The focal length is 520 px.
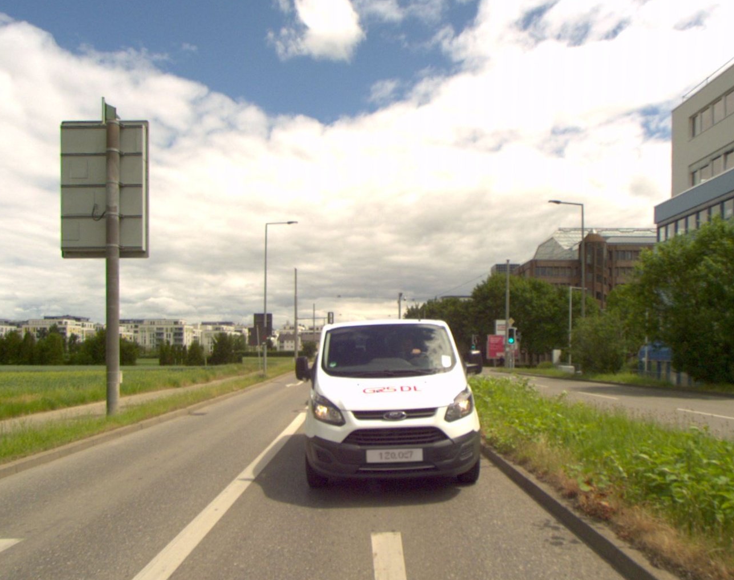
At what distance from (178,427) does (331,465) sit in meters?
8.08

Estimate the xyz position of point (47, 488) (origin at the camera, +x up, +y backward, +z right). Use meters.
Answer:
(-2.60, -6.47, -4.19)

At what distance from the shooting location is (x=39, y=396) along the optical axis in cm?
2134

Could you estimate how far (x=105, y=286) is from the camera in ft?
41.8

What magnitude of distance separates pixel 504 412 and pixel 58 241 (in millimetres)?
11445

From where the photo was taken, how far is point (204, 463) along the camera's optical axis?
7730 millimetres

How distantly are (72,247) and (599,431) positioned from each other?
41.6 ft

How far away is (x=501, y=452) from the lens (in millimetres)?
6760

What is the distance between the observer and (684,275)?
19.4 meters

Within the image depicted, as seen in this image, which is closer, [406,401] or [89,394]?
[406,401]

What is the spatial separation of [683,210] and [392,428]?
42428 mm

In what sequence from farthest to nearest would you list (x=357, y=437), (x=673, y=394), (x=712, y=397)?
1. (x=673, y=394)
2. (x=712, y=397)
3. (x=357, y=437)

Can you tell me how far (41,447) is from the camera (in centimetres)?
827

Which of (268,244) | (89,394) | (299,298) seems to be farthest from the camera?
(299,298)

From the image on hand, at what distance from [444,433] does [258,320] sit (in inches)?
1194

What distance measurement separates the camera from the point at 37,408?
63.3ft

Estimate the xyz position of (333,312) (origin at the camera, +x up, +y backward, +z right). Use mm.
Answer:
(-2826, -59092, -3906)

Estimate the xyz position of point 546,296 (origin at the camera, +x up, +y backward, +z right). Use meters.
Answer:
(-1.18, -70.95, 24.32)

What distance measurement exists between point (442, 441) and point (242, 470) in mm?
3643

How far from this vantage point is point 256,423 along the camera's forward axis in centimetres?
1205

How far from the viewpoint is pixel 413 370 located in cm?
693

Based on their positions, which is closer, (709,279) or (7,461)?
(7,461)
